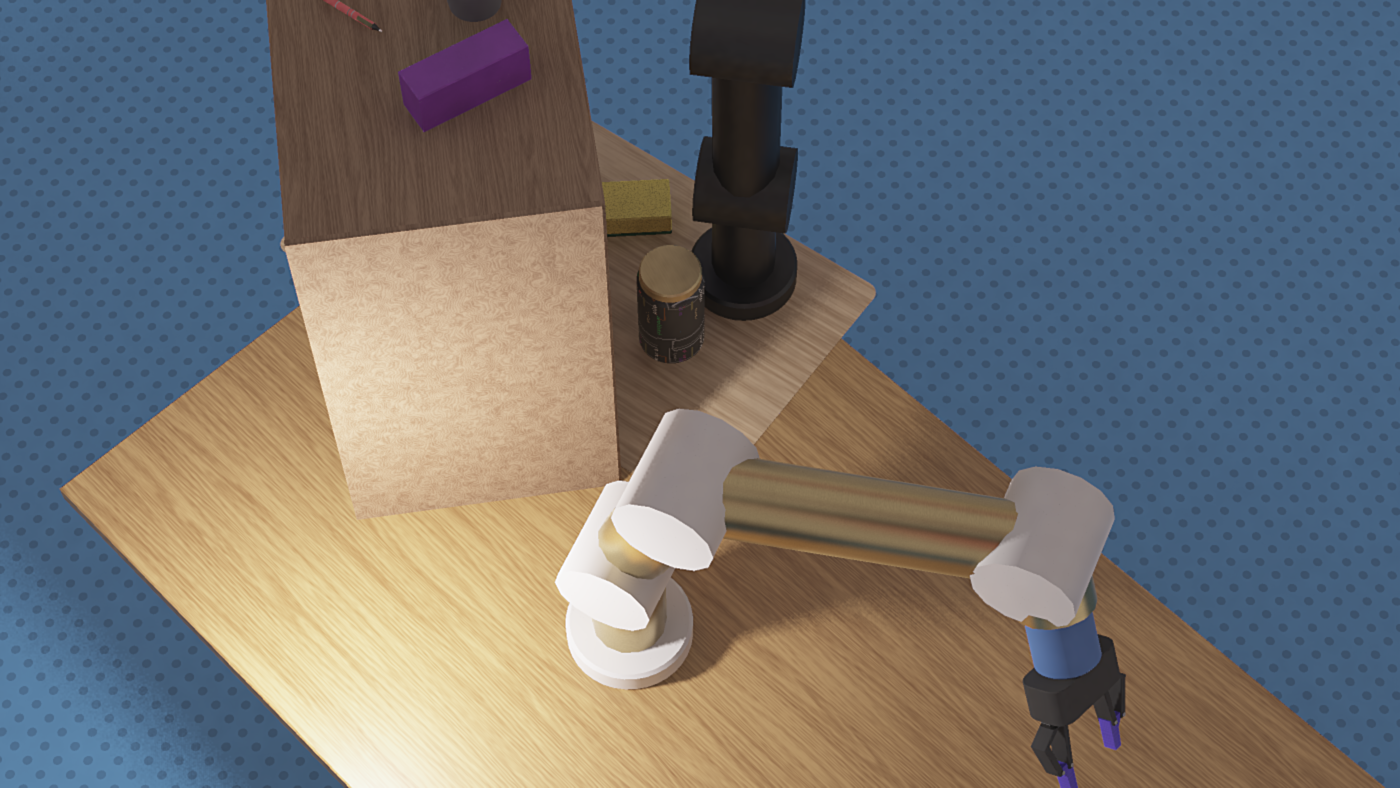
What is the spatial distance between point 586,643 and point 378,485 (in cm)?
30.1

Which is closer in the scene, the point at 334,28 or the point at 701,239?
the point at 334,28

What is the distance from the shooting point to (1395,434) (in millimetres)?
3583

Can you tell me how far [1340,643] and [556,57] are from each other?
162.2 cm

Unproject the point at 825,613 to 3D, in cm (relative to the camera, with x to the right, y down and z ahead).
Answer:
(14.2, 24.9, 269.4)

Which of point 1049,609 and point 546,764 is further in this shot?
point 546,764

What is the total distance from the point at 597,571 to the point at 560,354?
239 millimetres

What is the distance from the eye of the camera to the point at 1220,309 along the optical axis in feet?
12.14

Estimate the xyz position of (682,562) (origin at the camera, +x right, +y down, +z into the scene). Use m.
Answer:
(-0.017, 0.165, 2.330)

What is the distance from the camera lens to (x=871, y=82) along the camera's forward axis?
12.899ft

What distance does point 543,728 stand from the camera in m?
2.62

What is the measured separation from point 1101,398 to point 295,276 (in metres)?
1.64

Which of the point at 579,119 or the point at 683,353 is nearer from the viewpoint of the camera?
the point at 579,119

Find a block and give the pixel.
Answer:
[465,75]

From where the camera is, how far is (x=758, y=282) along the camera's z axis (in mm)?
2879

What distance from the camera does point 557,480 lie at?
2.75m

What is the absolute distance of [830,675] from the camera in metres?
2.65

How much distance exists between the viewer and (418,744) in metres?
2.61
